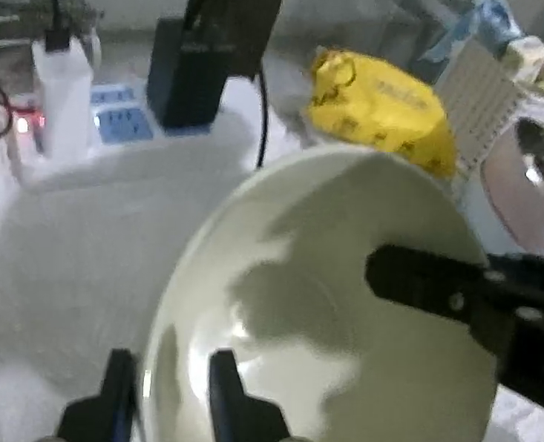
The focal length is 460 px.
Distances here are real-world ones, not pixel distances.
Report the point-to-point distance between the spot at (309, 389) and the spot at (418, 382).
0.042 meters
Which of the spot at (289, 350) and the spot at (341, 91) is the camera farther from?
the spot at (341, 91)
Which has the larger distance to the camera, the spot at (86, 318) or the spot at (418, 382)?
the spot at (86, 318)
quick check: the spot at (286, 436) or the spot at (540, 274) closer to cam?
the spot at (286, 436)
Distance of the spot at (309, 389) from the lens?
0.164 meters
